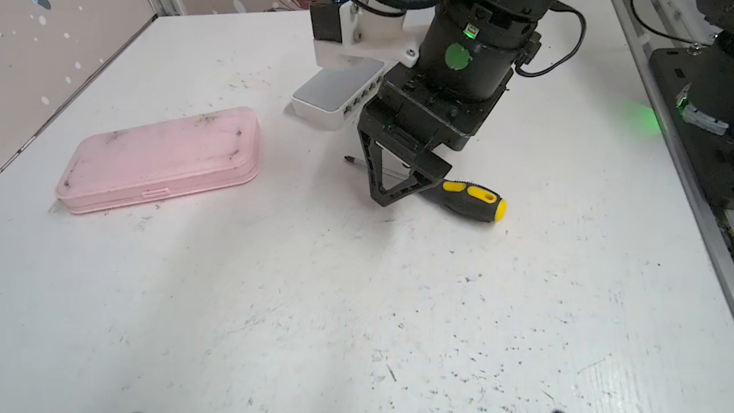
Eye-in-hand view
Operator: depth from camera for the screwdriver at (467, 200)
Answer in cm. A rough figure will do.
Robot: About 32 cm
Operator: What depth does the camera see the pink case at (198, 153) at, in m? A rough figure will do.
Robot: About 0.39 m
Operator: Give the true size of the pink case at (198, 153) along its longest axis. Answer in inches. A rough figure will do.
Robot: About 8 in
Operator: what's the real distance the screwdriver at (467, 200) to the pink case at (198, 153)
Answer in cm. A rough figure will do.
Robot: About 26 cm
